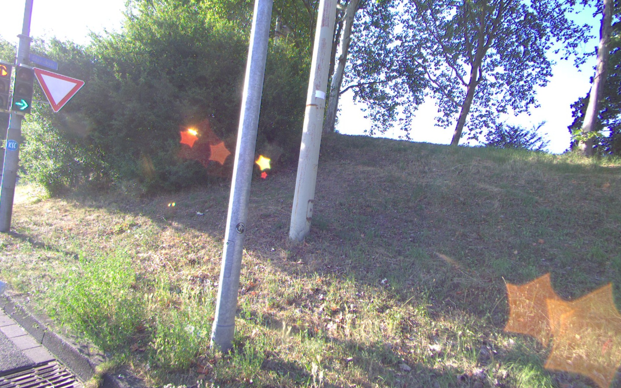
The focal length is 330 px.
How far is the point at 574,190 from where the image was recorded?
7.56m

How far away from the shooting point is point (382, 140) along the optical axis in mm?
13082

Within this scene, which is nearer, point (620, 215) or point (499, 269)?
point (499, 269)

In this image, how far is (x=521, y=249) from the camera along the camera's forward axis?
521cm

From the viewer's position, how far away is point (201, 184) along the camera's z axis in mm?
9135

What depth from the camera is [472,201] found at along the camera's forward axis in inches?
289

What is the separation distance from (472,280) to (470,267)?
0.46 meters

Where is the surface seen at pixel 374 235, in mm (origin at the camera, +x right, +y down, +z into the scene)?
(1133, 708, 5754)

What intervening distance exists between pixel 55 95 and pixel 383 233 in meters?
6.98

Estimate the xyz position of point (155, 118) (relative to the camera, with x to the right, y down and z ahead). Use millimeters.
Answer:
(-3951, -1860, 8392)

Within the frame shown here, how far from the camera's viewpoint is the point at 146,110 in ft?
27.3

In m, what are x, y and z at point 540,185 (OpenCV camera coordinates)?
(5.61, -0.20, 7.94)

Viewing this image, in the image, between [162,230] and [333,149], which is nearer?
[162,230]

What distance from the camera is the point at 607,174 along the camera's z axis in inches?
324

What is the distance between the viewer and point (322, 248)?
17.3ft

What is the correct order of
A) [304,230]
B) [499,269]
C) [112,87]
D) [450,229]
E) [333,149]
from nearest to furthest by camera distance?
1. [499,269]
2. [304,230]
3. [450,229]
4. [112,87]
5. [333,149]

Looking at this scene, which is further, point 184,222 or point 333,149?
point 333,149

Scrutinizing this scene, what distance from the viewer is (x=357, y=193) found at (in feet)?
26.1

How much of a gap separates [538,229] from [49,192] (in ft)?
42.3

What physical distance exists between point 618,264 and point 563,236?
1322 mm

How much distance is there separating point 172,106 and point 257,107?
731 centimetres

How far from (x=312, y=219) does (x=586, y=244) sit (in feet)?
15.0

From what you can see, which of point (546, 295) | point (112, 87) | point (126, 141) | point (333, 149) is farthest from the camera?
point (333, 149)
